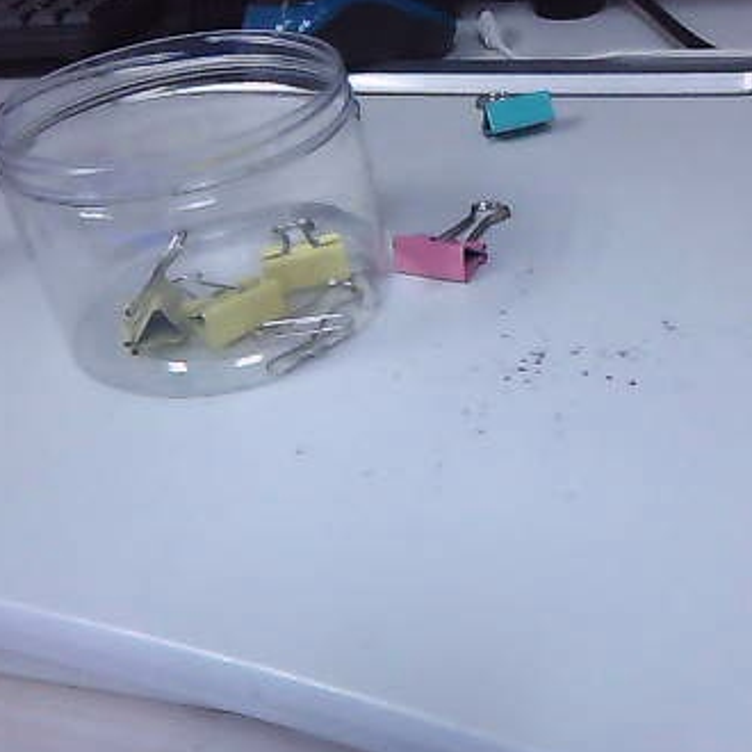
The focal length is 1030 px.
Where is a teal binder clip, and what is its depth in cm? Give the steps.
Position in the image: (518, 110)
Edge pixels: (482, 117), (555, 113)
Apparent span = √((555 − 482)² + (117 − 113)²) = 73 px
True span ≈ 2.9 cm
Depth = focal length × true span ÷ apparent span = 1030 × 2.9 ÷ 73 = 40.9 cm
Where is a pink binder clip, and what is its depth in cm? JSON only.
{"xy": [443, 251], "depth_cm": 31.9}
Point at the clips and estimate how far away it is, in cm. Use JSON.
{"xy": [251, 301], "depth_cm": 27.7}
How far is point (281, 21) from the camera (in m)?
0.443
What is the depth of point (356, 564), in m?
0.228
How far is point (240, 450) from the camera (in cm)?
26.5
